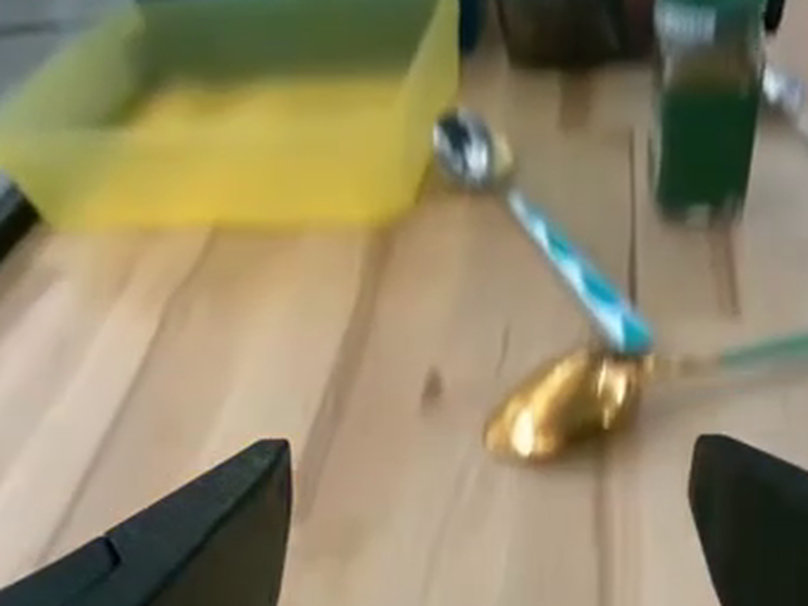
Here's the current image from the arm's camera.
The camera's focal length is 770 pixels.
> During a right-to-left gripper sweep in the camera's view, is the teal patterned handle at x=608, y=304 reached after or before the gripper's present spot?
before
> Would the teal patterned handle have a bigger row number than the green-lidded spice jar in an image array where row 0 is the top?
yes
